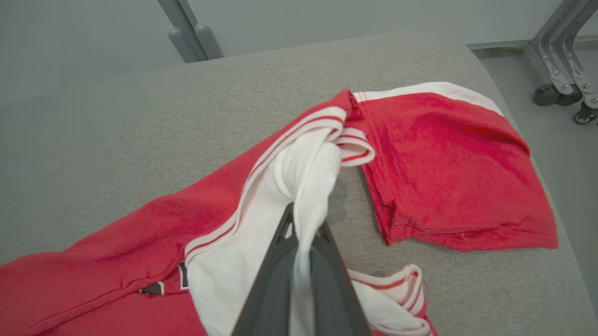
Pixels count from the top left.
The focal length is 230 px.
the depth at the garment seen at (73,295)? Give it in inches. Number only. 7.8
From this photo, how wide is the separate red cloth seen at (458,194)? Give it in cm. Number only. 15.2
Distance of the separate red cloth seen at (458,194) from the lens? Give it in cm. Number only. 18.8
